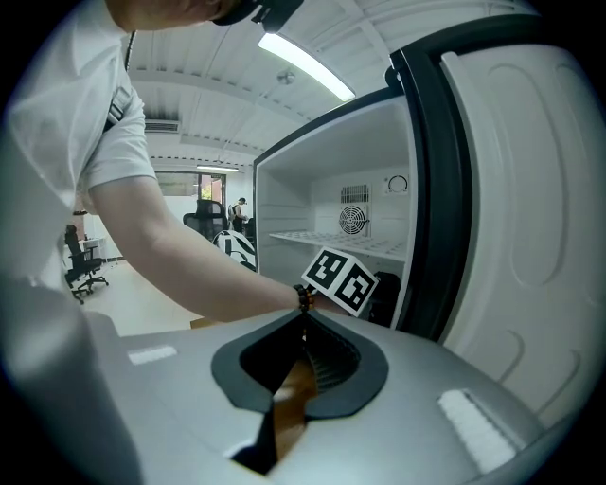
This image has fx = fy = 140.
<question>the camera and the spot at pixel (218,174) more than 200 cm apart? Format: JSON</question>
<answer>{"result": true}</answer>
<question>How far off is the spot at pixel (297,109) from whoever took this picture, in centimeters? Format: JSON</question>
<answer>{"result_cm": 197.2}</answer>
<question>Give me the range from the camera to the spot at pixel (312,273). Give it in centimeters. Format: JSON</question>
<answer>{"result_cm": 21.2}</answer>
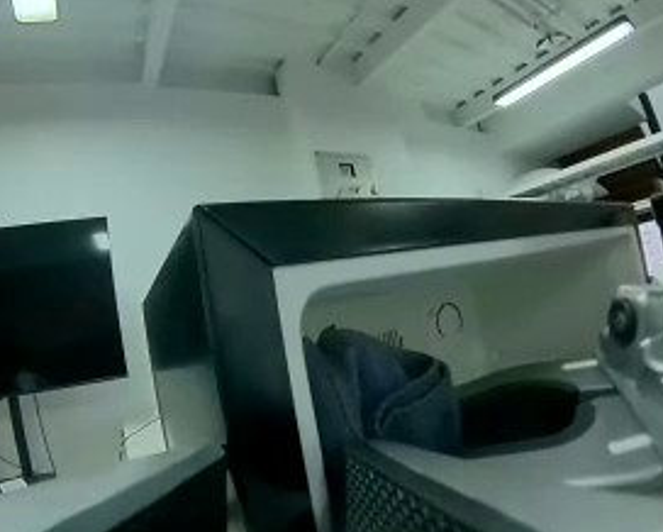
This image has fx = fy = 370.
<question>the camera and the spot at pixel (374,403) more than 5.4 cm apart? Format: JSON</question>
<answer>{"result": true}</answer>
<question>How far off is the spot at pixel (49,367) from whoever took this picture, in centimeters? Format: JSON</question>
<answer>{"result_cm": 120.0}</answer>
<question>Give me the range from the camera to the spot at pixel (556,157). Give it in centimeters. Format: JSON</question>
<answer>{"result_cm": 428.1}</answer>
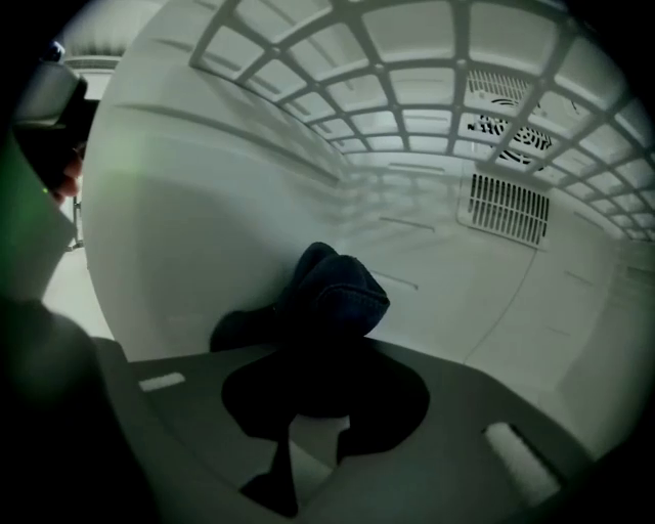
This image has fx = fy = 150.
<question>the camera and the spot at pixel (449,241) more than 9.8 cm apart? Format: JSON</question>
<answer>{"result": true}</answer>
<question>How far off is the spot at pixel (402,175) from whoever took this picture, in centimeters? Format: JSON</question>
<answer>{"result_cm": 14.1}</answer>
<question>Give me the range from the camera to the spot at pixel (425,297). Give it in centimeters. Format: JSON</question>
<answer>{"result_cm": 14.3}</answer>
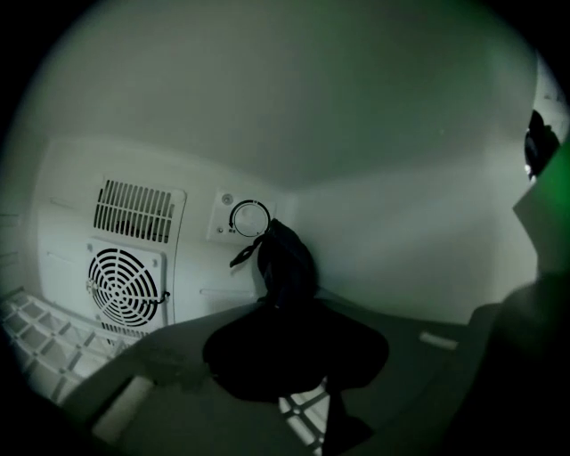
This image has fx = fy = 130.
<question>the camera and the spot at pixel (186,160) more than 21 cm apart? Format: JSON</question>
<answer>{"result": false}</answer>
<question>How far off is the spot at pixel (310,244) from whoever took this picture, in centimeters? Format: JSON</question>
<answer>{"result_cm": 13.3}</answer>
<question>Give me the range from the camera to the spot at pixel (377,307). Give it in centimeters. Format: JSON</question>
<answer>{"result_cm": 7.2}</answer>
